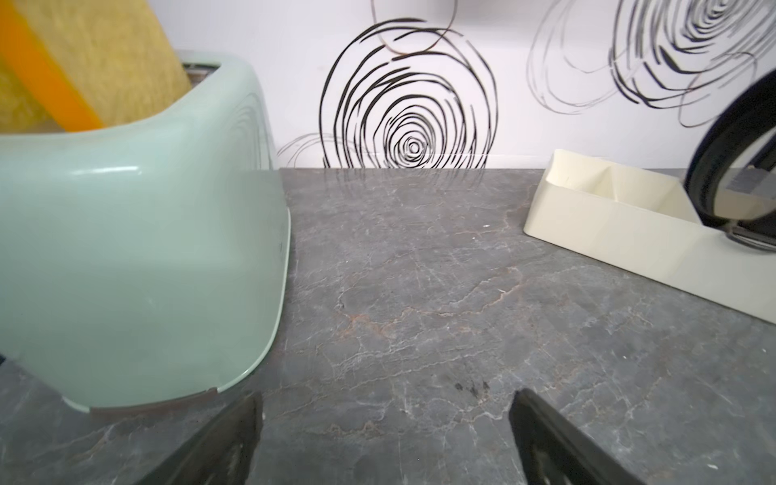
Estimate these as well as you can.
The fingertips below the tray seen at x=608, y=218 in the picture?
yes
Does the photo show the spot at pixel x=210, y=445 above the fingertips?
no
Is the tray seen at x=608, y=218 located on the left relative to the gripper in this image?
no
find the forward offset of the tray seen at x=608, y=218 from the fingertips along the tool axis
21.0 centimetres
